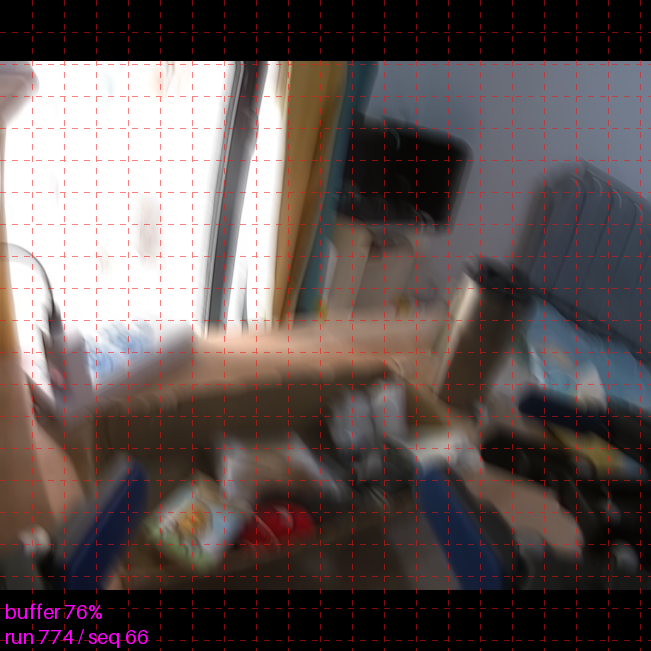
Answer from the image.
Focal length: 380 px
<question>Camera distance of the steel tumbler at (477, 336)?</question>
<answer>38.1 cm.</answer>
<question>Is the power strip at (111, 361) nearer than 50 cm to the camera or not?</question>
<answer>Yes.</answer>
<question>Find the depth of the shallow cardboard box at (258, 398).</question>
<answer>28.5 cm.</answer>
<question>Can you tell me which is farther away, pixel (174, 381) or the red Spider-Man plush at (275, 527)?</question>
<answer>Pixel (174, 381).</answer>
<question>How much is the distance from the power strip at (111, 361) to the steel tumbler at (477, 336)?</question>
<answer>37.6 cm.</answer>
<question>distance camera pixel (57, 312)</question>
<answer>25.4 cm.</answer>
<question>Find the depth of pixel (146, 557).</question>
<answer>19.3 cm.</answer>
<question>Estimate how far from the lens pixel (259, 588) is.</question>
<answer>20.0 cm.</answer>
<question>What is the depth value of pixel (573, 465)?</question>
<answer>12.0 cm.</answer>
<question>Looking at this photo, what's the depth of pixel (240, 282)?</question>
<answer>135.5 cm.</answer>
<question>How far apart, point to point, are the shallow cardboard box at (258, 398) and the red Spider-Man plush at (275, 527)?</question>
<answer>10.7 cm.</answer>
